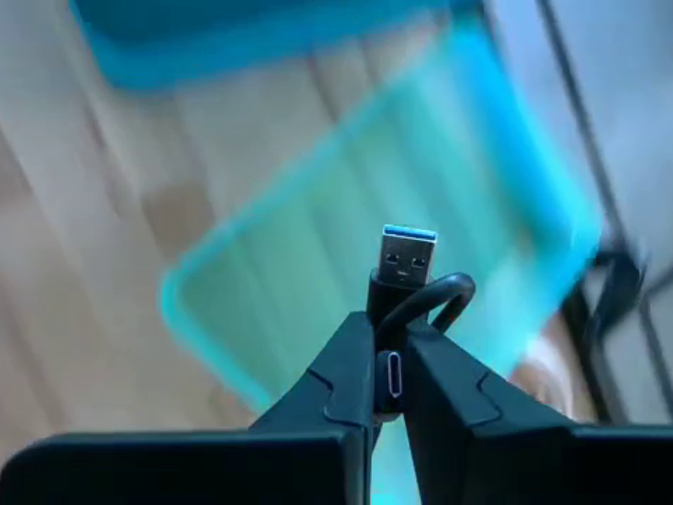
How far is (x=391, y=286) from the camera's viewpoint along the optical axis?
0.105 m

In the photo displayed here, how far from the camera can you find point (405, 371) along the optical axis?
8.8cm

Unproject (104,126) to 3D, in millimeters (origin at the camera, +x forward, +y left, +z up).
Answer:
(257, 131, 71)

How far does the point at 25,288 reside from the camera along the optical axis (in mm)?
240

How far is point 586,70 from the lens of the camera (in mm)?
1708

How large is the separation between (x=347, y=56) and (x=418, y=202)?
0.117 metres

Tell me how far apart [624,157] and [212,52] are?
1972 millimetres

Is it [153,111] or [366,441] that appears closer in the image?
[366,441]

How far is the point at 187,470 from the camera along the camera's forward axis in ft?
0.117

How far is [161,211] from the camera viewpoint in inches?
10.59

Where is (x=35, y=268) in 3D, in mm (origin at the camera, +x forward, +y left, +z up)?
(242, 159, -9)

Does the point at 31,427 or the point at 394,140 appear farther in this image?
the point at 394,140

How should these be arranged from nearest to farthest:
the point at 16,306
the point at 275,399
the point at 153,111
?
1. the point at 16,306
2. the point at 153,111
3. the point at 275,399

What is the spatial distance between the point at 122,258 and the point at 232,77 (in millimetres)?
130

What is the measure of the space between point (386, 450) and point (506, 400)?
0.288 m

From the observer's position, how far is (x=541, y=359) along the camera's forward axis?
0.362m

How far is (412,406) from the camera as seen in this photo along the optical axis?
8.3 centimetres

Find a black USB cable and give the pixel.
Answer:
(431, 299)
